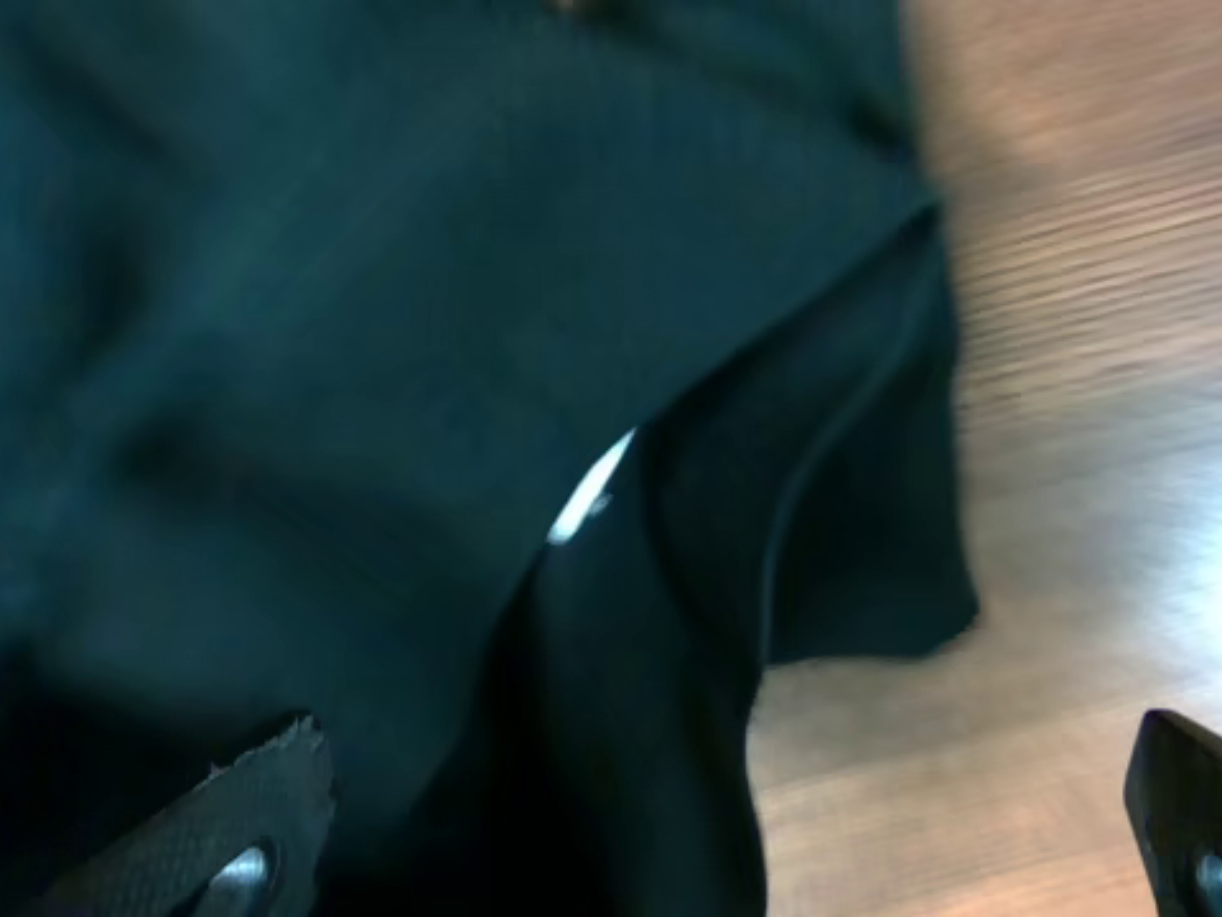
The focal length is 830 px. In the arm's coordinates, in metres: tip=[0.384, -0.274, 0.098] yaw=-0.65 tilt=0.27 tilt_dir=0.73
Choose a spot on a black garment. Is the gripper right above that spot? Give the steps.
Black garment: pixel (365, 245)
Spot straight below the gripper: (709, 514)
Gap right in the image ≈ -0.079 m
Gap up in the image ≈ 0.062 m
Image right, in the arm's axes = (cos(yaw), sin(yaw)) = (cos(-0.65), sin(-0.65)) = (0.796, -0.605)
Image up, in the arm's axes = (-sin(yaw), cos(yaw)) = (0.605, 0.796)
Move = gap right × image right + gap up × image up = -0.079 × (0.796, -0.605) + 0.062 × (0.605, 0.796) = (-0.025, 0.097) m
Target = tip + move = (0.384, -0.274) + (-0.025, 0.097) = (0.359, -0.177) m
Distance to move = √((-0.025)² + 0.097²) = 0.100 m
Lined up (within 0.02 m)? 0.100 ≥ 0.02, so no
